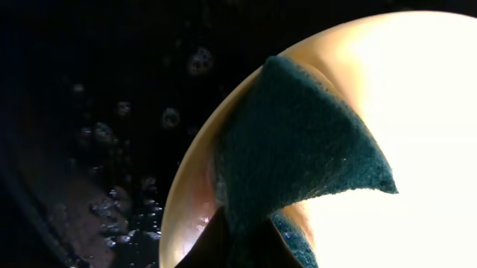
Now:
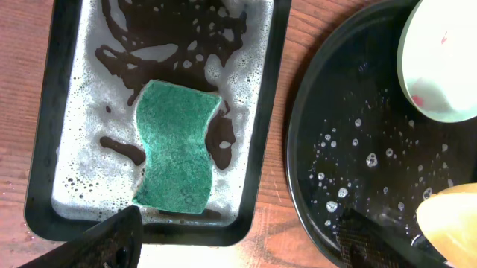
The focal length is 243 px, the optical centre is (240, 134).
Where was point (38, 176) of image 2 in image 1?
out of view
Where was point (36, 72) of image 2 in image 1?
out of view
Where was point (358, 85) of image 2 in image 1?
out of view
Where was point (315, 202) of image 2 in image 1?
out of view
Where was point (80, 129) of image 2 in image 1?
out of view
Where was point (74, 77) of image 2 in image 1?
out of view
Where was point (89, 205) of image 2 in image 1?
out of view
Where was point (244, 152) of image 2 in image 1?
out of view
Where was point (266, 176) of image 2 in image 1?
out of view
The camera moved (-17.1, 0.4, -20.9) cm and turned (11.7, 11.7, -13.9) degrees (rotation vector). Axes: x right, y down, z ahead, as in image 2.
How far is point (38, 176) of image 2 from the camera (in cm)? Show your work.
In image 1: out of view, so can't triangulate
Estimated depth ≈ 19.8 cm
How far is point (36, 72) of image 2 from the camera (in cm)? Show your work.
In image 1: out of view, so can't triangulate
Estimated depth ≈ 21.0 cm
